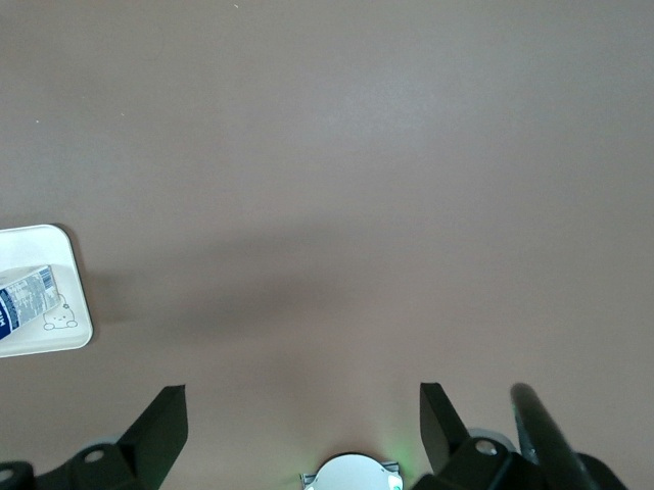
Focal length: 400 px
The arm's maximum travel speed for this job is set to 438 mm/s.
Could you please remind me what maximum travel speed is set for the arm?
The maximum travel speed is set to 438 mm/s.
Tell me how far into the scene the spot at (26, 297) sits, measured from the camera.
approximately 24in
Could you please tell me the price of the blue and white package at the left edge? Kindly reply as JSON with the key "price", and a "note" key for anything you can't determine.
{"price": null, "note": "The price can't be told from this photo."}
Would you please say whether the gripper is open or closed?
It is open.
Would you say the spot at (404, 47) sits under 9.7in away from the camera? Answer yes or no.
no
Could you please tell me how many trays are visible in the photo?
There is one tray visible.
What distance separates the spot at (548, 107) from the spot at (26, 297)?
approximately 33in
